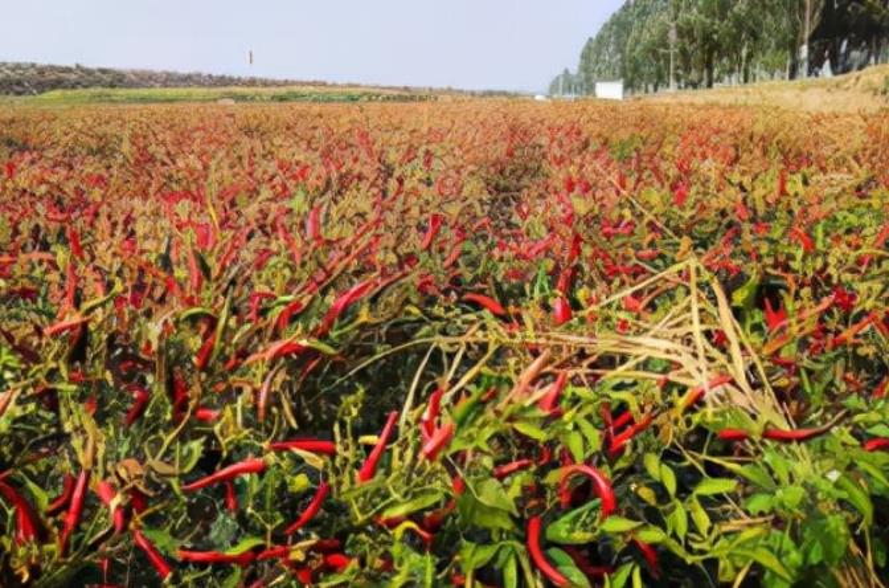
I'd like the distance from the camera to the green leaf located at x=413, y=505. 178.0 centimeters
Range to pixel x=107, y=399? 192.8 centimeters
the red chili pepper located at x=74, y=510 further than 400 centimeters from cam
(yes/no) No
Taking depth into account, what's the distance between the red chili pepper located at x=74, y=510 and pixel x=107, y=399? 21.3 centimeters
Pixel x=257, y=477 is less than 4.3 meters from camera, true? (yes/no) Yes
